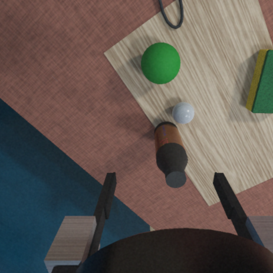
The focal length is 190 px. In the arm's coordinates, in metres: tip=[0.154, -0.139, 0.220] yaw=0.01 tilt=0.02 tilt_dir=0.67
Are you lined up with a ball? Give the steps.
Ball: pixel (160, 63)
Going straight down, the gripper lands at: (153, 89)
Gap right in the image ≈ 0.009 m
Gap up in the image ≈ 0.054 m
Image right, in the arm's axes = (cos(yaw), sin(yaw)) = (cos(0.01), sin(0.01)) = (1.000, 0.010)
Image up, in the arm's axes = (-sin(yaw), cos(yaw)) = (-0.010, 1.000)
Move = gap right · image right + gap up · image up = 0.009 · (1.000, 0.010) + 0.054 · (-0.010, 1.000) = (0.008, 0.054) m
Target = tip + move = (0.154, -0.139) + (0.008, 0.054) = (0.162, -0.085) m
Distance to move = √(0.008² + 0.054²) = 0.055 m
Lined up (within 0.02 m)? 0.055 ≥ 0.02, so no
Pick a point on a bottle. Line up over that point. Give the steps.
Bottle: pixel (170, 154)
Going straight down, the gripper lands at: (153, 89)
Gap right in the image ≈ 0.023 m
Gap up in the image ≈ -0.073 m
Image right, in the arm's axes = (cos(yaw), sin(yaw)) = (cos(0.01), sin(0.01)) = (1.000, 0.010)
Image up, in the arm's axes = (-sin(yaw), cos(yaw)) = (-0.010, 1.000)
Move = gap right · image right + gap up · image up = 0.023 · (1.000, 0.010) + (-0.073) · (-0.010, 1.000) = (0.024, -0.073) m
Target = tip + move = (0.154, -0.139) + (0.024, -0.073) = (0.178, -0.212) m
Distance to move = √(0.024² + (-0.073)²) = 0.077 m
Lined up before the move (within 0.02 m)? 0.077 ≥ 0.02, so no
